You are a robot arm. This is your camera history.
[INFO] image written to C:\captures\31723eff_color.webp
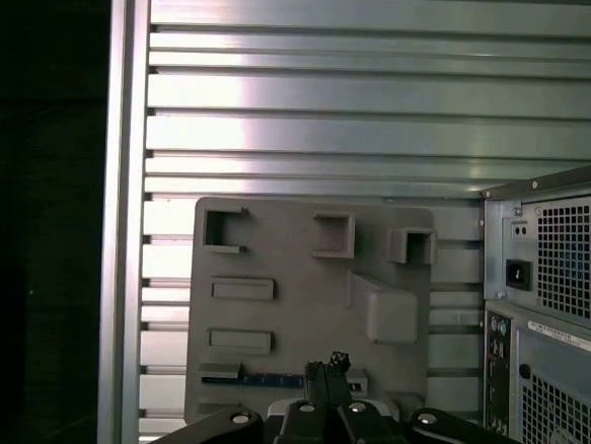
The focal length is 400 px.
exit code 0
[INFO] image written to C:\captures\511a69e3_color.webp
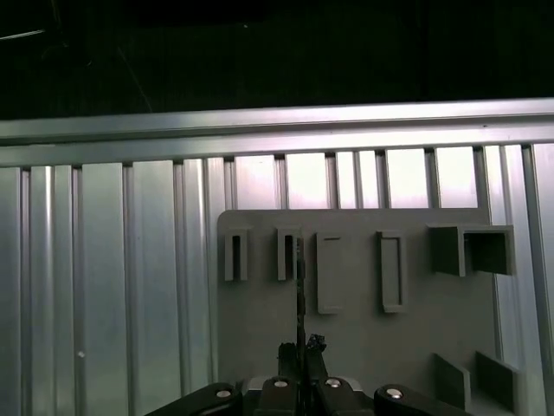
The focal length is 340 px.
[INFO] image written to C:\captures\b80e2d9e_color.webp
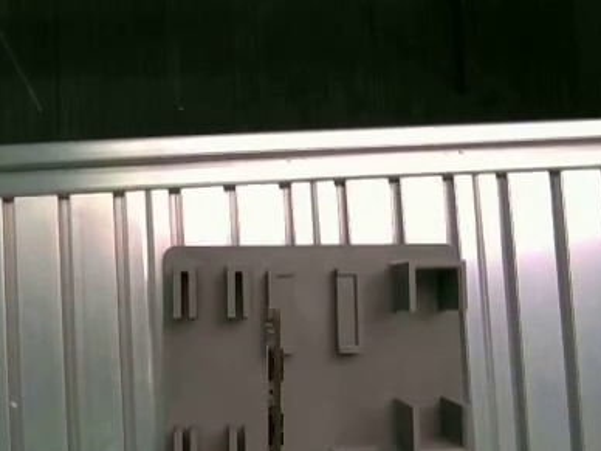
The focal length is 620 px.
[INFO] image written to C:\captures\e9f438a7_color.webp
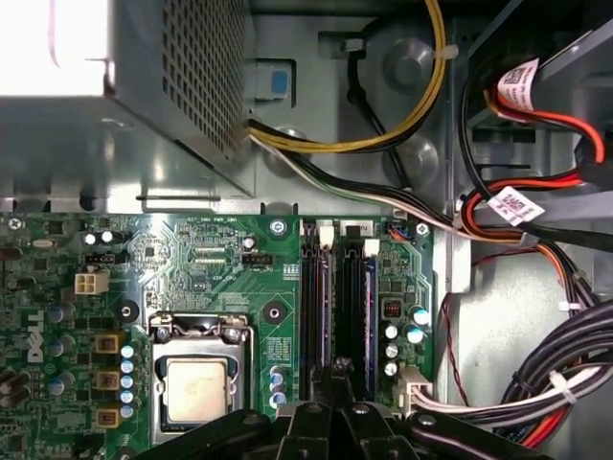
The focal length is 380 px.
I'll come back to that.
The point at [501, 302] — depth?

Along the camera's viewing axis, the point at [501, 302] is 8.2 inches out.

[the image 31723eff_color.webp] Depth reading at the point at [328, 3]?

The point at [328, 3] lies at roughly 14.9 inches from the camera.

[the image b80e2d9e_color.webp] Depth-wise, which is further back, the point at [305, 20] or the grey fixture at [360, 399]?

Between the point at [305, 20] and the grey fixture at [360, 399], the greater distance from the camera belongs to the point at [305, 20].

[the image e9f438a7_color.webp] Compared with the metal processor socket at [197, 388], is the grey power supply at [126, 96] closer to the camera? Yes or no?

yes

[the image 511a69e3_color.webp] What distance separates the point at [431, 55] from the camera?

In camera coordinates, the point at [431, 55] has a depth of 42.9 inches.

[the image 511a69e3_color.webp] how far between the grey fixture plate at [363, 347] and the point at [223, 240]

A string stretched from the grey fixture plate at [363, 347] to the point at [223, 240] would measure 5.2 inches.

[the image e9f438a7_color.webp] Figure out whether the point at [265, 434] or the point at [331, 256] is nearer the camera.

Comparing the point at [331, 256] and the point at [265, 434], the smaller distance from the camera belongs to the point at [265, 434].

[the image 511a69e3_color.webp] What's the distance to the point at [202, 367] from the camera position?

The point at [202, 367] appears at a camera distance of 10.1 inches.

